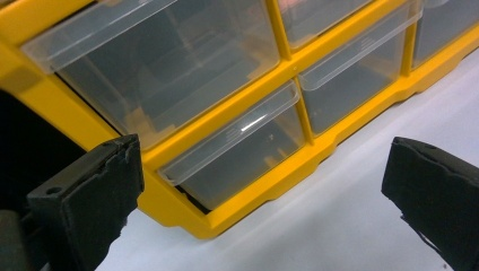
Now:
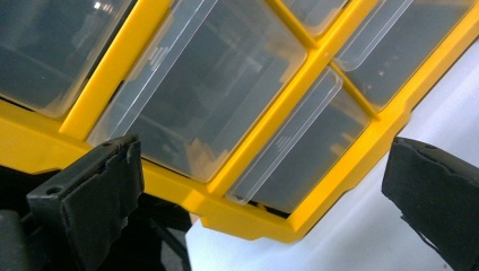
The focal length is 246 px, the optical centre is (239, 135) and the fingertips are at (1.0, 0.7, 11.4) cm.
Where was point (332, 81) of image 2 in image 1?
[291, 94]
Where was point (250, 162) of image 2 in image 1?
[195, 143]
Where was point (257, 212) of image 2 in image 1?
[182, 198]
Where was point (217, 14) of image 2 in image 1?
out of view
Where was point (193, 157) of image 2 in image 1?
[133, 123]
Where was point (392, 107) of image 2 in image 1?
[325, 137]
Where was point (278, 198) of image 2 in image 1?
[203, 192]
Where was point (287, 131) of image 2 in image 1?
[239, 125]
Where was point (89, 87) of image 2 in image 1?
out of view
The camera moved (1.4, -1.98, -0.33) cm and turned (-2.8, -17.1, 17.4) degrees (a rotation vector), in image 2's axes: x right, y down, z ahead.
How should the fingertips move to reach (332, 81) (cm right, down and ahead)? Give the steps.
Match in image 1: (291, 94)
Lens distortion: small
Without the rotation = (291, 94) rotated by (2.8, 17.1, -17.4) degrees = (356, 49)
Shift in y = 49 − 81 = -32 px
Pixels from centre = 49 − 135 = -86 px
Depth = (focal length × move down − pixels from centre × move ahead) / shift = (246 × (-1.98) − (-86) × (-0.33)) / (-32) = (-487.08 − 28.38) / (-32) = -515.46 / (-32) = 16.1 cm
Right of the camera = (x − centre x) × depth / focal length = (332 − 239) × 16.1 / 246 = 6.1 cm
Down from the camera = (y − centre y) × depth / focal length = (81 − 135) × 16.1 / 246 = -3.5 cm
Offset = (right, down, depth) − fingertips = (6.1, -3.5, 16.1) − (1.0, 0.7, 11.4) = (5.1, -4.2, 4.7) cm
Between the fingers? no
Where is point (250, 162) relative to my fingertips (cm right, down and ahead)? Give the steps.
Match in image 1: (195, 143)
Lens distortion: small
Without the rotation = (195, 143) rotated by (2.8, 17.1, -17.4) degrees = (270, 133)
Shift in y = 133 − 162 = -29 px
Pixels from centre = 133 − 135 = -2 px
Depth = (focal length × move down − pixels from centre × move ahead) / shift = (246 × (-1.98) − (-2) × (-0.33)) / (-29) = (-487.08 − 0.66) / (-29) = -487.74 / (-29) = 16.8 cm
Right of the camera = (x − centre x) × depth / focal length = (250 − 239) × 16.8 / 246 = 0.8 cm
Down from the camera = (y − centre y) × depth / focal length = (162 − 135) × 16.8 / 246 = 1.8 cm
Offset = (right, down, depth) − fingertips = (0.8, 1.8, 16.8) − (1.0, 0.7, 11.4) = (-0.2, 1.1, 5.4) cm
Between the fingers? no
